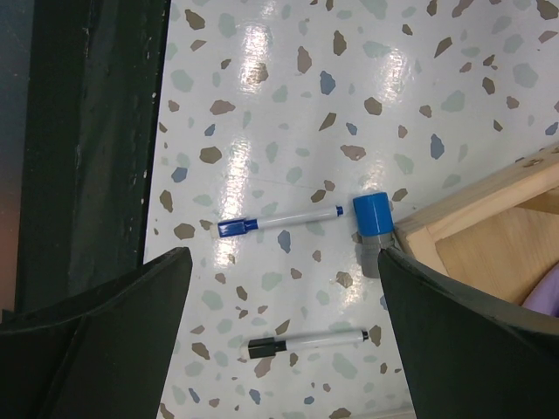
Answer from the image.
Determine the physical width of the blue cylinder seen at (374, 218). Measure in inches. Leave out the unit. 1.0
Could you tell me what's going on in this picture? A robot's dark gripper is seen above a speckled white surface with two markers, a blue-topped cylindrical object and part of a wooden box on it.
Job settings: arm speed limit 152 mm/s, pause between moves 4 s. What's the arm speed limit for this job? The arm speed limit is 152 mm/s.
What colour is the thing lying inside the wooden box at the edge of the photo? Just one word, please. Purple
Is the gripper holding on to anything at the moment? No, there doesn't appear to be anything held between its fingers.
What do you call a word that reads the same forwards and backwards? It's called a palindrome.
